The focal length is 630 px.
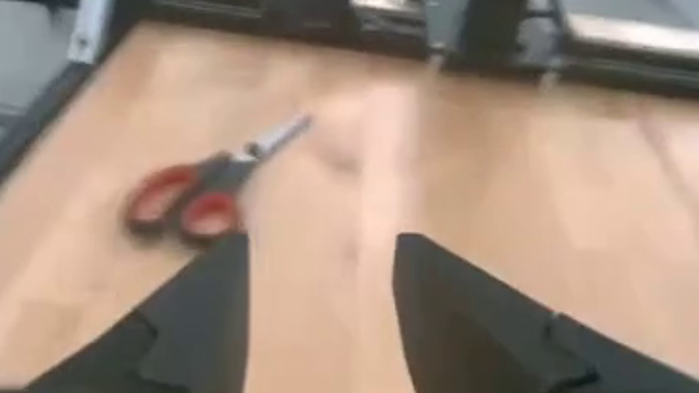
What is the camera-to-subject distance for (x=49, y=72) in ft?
1.61

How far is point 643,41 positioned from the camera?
697 mm

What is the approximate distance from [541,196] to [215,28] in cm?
34.2

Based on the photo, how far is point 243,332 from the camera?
9.0 cm

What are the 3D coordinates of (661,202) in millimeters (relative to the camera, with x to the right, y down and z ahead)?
(224, 3, 489)

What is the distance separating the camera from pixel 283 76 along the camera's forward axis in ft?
1.80

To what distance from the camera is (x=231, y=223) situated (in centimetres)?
38.2

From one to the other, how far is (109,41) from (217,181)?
0.23 meters

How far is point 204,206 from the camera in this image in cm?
38.3

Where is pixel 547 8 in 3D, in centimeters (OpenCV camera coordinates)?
(18.2, -17.7, 60.6)

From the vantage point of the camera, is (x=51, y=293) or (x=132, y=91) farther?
(x=132, y=91)

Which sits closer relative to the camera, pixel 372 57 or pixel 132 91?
pixel 132 91

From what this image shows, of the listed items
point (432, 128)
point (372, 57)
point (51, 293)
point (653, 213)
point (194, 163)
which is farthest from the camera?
point (372, 57)

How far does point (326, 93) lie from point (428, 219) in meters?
0.17

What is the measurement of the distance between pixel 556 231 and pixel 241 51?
12.41 inches

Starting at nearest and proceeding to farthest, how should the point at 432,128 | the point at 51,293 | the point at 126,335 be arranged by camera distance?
the point at 126,335, the point at 51,293, the point at 432,128

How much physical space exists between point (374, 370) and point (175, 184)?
0.17m

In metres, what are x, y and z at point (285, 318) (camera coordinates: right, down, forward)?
(-0.035, 0.065, 0.340)

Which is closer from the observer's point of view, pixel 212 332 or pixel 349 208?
pixel 212 332

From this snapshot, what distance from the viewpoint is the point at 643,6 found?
3.07 meters

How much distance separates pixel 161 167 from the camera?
0.42m

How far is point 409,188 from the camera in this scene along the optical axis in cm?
45.1

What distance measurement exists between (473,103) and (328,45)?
0.15 metres
